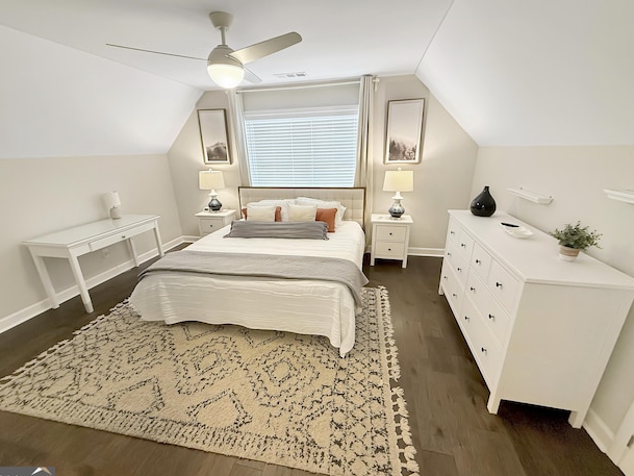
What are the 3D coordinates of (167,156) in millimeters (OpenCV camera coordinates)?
(-2576, -1390, 4550)

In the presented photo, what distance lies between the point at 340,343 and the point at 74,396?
194 centimetres

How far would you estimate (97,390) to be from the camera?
73.6 inches

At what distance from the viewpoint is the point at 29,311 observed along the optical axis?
8.82ft

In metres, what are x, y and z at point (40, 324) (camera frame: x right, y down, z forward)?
(-2.75, 0.86, 2.59)

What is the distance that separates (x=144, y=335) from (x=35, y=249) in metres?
1.48

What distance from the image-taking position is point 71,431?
1.60m

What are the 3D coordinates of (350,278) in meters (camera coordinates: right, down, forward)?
(0.28, 0.35, 2.27)

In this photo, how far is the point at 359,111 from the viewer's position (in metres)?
3.71

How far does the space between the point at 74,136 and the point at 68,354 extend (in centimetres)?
232

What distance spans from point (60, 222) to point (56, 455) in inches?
99.9

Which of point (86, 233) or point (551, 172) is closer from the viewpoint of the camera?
point (551, 172)

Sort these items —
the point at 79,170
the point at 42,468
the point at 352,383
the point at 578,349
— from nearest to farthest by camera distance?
the point at 42,468 < the point at 578,349 < the point at 352,383 < the point at 79,170

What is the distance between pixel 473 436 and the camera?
61.0 inches

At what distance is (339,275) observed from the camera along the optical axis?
2253 millimetres

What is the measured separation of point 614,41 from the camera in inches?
47.5

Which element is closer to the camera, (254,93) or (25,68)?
(25,68)

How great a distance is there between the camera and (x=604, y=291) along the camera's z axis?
52.7 inches

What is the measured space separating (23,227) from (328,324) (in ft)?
10.5

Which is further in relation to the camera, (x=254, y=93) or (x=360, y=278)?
(x=254, y=93)

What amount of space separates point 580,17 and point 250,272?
2.46 meters

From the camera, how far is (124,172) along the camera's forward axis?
3.78 m

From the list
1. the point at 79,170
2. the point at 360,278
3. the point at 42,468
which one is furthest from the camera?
the point at 79,170
